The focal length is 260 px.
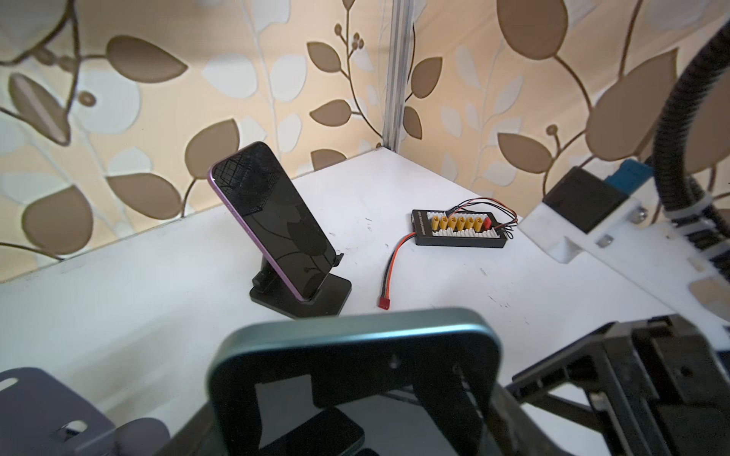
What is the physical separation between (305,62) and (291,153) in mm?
165

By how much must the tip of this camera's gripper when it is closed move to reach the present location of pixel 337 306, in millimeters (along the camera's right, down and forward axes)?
(-32, 38, 213)

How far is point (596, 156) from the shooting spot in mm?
410

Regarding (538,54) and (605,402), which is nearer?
(605,402)

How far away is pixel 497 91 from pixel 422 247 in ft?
1.081

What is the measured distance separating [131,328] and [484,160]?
636mm

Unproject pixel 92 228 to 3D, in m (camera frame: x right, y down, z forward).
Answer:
(-0.417, 0.002, 0.389)

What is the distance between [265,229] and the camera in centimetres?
23.6

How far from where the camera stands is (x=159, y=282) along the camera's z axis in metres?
0.336

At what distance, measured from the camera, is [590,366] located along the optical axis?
0.353 ft

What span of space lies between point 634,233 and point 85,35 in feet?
1.802

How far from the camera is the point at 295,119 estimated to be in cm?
51.9

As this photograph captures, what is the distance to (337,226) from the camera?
0.429 meters

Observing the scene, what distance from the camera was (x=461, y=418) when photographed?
70 millimetres

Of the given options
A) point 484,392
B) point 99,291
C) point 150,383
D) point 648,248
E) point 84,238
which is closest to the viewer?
point 484,392

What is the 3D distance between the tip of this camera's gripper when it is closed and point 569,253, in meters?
0.137

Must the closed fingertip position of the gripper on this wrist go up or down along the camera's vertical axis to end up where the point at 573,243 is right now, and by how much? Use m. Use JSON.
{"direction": "up", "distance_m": 0.043}

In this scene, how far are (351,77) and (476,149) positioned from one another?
1.025 feet

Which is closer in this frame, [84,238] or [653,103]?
[653,103]

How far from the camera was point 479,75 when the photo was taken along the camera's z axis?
499 mm

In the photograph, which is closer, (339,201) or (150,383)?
(150,383)

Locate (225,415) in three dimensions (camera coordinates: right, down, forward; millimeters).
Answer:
(-33, 42, 61)

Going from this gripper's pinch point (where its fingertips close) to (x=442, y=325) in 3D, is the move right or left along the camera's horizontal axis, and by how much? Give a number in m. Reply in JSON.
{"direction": "right", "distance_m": 0.019}

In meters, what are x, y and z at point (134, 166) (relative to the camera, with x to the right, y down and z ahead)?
(-0.351, -0.087, 0.388)

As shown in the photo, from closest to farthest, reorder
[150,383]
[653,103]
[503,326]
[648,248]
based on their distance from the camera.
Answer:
1. [648,248]
2. [150,383]
3. [503,326]
4. [653,103]

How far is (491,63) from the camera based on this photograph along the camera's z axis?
0.474 m

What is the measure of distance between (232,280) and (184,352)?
3.69 inches
